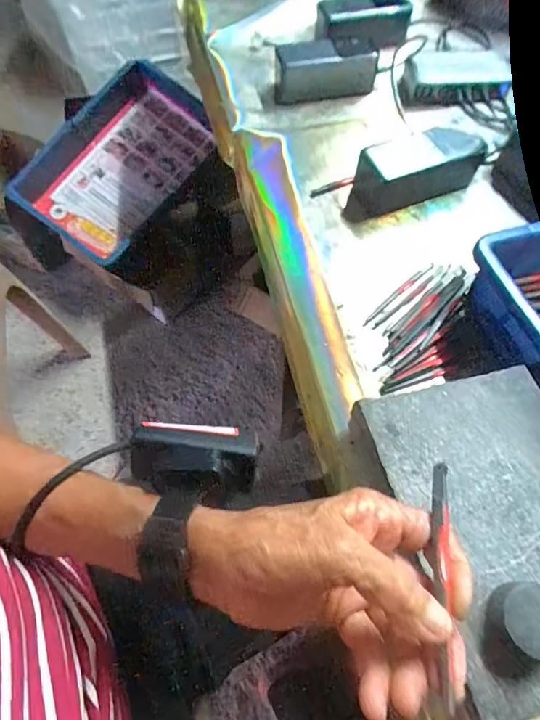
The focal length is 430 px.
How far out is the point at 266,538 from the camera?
0.187 metres

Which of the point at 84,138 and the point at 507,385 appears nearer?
the point at 507,385

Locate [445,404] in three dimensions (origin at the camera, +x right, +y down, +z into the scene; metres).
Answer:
(0.128, 0.033, 0.317)

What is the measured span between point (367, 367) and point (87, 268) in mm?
805

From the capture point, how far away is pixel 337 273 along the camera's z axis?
17.09 inches

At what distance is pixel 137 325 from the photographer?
3.335ft

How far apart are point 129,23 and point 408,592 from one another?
53.15 inches

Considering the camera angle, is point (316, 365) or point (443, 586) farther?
point (316, 365)

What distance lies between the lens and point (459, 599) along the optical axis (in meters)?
0.190

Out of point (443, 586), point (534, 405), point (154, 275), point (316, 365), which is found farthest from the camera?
point (154, 275)

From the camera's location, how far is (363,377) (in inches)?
15.25

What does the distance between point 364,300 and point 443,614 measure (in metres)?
0.290

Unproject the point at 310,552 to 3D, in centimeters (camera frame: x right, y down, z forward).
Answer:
(1.7, 8.0, 18.0)

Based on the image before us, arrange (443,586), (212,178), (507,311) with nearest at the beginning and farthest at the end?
1. (443,586)
2. (507,311)
3. (212,178)

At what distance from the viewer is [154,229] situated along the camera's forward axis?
0.896 m

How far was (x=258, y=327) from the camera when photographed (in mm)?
1008

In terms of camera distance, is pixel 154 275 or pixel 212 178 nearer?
pixel 212 178

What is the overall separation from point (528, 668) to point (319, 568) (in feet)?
0.554

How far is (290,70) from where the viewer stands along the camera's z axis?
1.757 ft

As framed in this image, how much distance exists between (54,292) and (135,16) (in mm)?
710

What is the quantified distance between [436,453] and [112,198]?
91.6cm

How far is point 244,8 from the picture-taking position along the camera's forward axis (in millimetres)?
645

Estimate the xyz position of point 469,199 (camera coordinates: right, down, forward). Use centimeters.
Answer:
(21.5, -17.3, 46.8)
